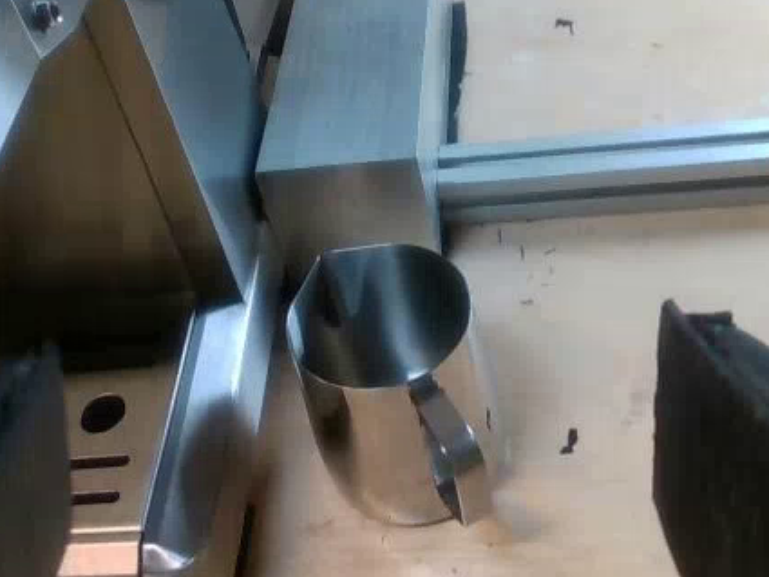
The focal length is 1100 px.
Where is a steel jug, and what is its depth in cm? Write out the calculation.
Position in the image: (370, 444)
Endpoints: (362, 246), (426, 524)
Span in pixels = √((426 - 362)² + (524 - 246)²) = 285 px
True span ≈ 11.3 cm
Depth = focal length × true span / span in pixels = 1100 × 11.3 / 285 = 43.6 cm
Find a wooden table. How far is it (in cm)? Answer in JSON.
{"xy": [650, 8], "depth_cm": 64.9}
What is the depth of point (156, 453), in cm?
42.1
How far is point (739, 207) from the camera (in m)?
0.529
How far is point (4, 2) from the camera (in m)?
0.307
